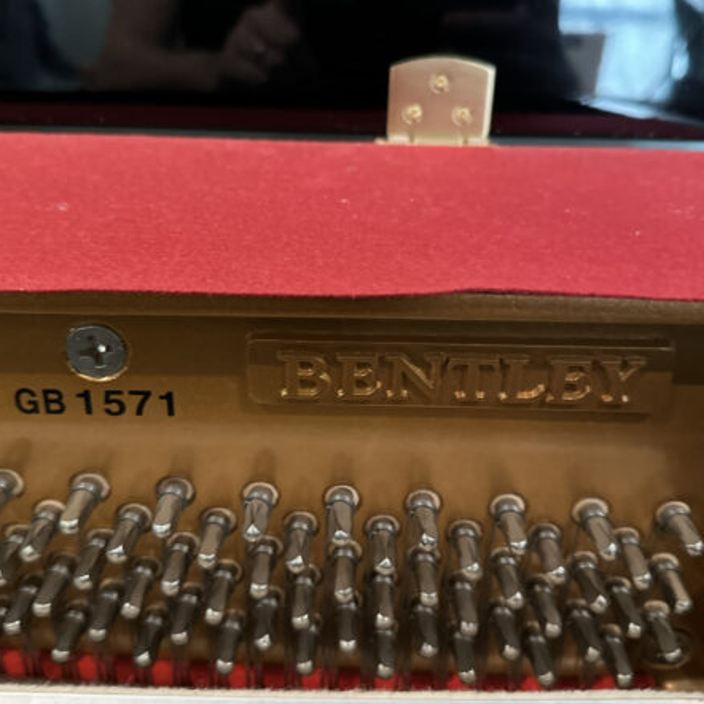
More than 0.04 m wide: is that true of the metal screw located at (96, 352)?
no
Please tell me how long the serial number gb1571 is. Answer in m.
It's 0.052 m long.
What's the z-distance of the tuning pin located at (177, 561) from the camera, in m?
The camera is 0.423 m from the tuning pin located at (177, 561).
